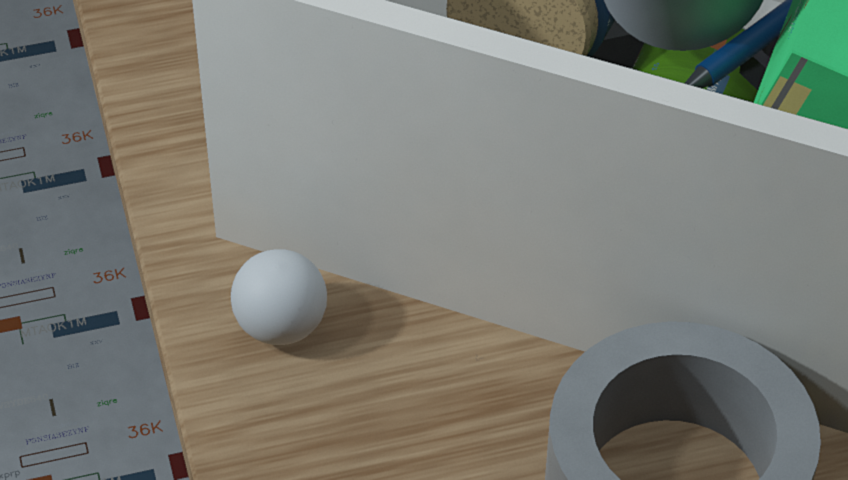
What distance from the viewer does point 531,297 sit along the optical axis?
40.00 inches

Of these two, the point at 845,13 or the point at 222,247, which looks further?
the point at 222,247

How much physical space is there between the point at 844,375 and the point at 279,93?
0.882ft

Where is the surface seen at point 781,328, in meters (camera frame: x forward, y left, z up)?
(0.967, -0.151, -0.037)

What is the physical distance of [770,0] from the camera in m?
1.172

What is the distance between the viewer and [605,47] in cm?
112.2

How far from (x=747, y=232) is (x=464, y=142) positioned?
0.404 feet

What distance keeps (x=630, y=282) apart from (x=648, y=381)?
0.043m

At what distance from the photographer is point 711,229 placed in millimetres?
938

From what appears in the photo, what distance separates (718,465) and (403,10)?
24.2 cm

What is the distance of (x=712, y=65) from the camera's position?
1002mm

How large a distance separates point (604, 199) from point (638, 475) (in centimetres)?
12.5

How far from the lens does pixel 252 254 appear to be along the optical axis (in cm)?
106.6

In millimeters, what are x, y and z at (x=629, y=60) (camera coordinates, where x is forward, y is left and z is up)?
(1135, -102, 89)

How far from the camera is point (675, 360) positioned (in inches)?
38.29

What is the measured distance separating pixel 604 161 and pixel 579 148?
0.011 metres

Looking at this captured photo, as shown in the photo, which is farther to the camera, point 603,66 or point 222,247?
point 222,247

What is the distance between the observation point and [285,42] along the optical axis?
0.953 meters

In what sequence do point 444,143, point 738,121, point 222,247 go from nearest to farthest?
point 738,121 → point 444,143 → point 222,247

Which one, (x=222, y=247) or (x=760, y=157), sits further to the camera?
(x=222, y=247)

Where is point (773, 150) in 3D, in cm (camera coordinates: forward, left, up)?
(89.1, -13.6, 3.5)

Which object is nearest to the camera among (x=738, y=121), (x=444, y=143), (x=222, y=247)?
(x=738, y=121)

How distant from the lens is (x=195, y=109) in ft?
3.691
